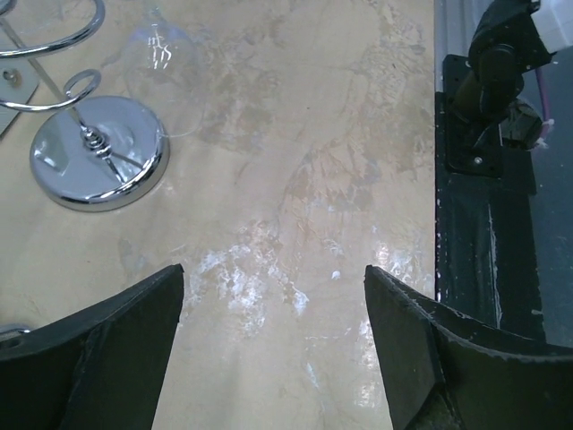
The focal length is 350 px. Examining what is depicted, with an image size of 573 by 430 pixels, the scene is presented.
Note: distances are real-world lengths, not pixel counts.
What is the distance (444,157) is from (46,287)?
1.542 feet

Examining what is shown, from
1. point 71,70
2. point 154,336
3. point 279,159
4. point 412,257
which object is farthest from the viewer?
point 71,70

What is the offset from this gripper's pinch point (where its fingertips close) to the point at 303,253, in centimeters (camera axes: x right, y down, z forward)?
(2.1, 1.3, 22.8)

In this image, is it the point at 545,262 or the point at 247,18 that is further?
the point at 247,18

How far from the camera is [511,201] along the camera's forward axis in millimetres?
418

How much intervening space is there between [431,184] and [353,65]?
0.208m

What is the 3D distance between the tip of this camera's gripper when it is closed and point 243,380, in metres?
0.217

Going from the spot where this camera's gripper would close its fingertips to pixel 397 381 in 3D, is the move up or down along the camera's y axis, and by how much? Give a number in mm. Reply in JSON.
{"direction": "down", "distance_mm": 26}

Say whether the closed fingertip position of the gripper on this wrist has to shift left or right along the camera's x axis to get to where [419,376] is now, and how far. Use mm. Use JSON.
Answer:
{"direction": "right", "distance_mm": 41}

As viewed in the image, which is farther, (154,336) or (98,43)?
(98,43)

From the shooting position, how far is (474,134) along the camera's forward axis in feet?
1.469

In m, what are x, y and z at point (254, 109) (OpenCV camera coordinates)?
(-0.048, -0.139, 0.449)

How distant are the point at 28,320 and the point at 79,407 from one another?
0.328 meters

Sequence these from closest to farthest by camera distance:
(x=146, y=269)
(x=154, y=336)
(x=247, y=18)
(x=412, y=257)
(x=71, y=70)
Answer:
(x=154, y=336)
(x=146, y=269)
(x=412, y=257)
(x=71, y=70)
(x=247, y=18)

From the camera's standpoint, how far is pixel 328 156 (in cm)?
43.0

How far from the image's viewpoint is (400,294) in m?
0.108

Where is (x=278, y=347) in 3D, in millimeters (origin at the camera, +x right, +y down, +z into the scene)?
(-13, 125, 336)

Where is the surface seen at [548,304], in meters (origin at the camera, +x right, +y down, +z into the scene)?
(0.275, 0.093, 0.370)

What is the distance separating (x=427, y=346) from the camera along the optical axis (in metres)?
0.083

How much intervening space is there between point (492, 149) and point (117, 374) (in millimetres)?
482

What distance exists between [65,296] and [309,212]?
0.261 metres

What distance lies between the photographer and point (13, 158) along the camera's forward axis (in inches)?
15.41

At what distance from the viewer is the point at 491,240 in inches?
15.55

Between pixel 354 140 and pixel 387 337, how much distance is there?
1.175 ft

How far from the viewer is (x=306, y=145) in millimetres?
433

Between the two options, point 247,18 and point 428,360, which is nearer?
point 428,360

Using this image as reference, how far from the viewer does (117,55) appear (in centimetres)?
46.6
